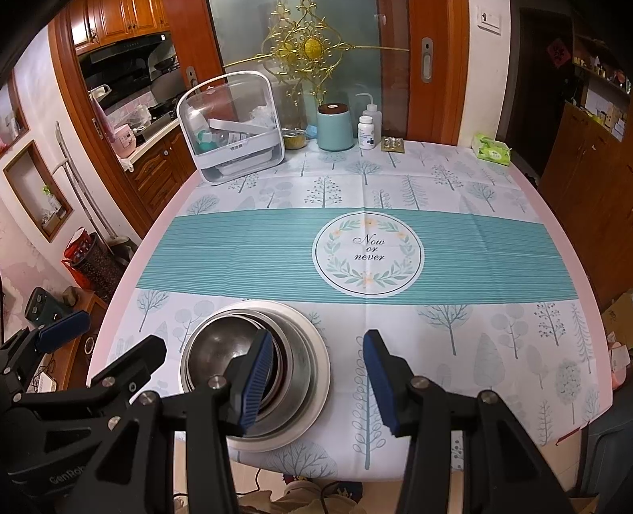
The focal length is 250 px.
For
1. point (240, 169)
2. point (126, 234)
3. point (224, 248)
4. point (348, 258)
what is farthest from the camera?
point (126, 234)

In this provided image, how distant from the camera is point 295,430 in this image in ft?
0.80

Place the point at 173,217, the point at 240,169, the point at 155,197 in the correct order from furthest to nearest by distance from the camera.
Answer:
the point at 155,197 > the point at 240,169 > the point at 173,217

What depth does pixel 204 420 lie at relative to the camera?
55 mm

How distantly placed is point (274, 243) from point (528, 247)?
560 mm

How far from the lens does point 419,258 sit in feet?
1.35

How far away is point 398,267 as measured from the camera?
406mm

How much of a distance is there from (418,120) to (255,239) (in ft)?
2.20

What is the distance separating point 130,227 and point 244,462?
1.50 metres

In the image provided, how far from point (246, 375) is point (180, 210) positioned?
2.169 ft

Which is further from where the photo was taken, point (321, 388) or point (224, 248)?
point (224, 248)

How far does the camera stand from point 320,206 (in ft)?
1.74

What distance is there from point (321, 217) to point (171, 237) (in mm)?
373

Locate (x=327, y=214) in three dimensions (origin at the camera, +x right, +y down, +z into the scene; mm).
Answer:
(23, -90, 512)

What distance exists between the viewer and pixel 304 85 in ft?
2.21

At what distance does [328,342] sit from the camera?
33.6 centimetres

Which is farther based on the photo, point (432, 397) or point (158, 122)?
point (158, 122)

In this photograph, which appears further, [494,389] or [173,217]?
[173,217]

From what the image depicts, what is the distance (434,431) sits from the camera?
49 millimetres

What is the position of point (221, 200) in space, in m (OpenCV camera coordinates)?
(-0.249, -0.150, 0.599)

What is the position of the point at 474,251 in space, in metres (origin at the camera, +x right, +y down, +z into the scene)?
(0.309, -0.016, 0.410)

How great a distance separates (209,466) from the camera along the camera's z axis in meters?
0.04

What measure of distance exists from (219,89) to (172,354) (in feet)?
2.09
